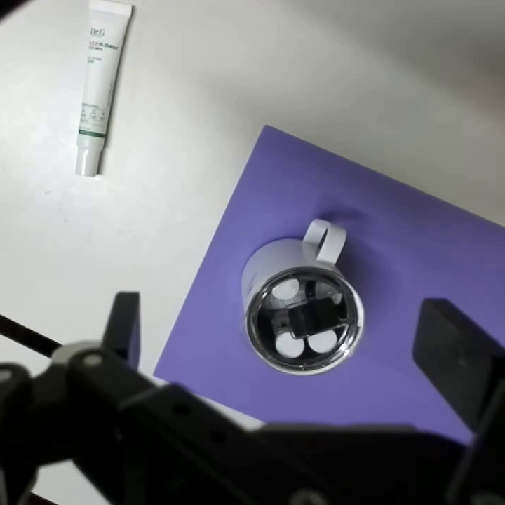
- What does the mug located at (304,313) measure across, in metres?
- about 0.080 metres
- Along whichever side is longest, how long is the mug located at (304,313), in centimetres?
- about 11.5 centimetres
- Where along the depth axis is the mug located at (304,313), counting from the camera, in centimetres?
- about 37.8 centimetres
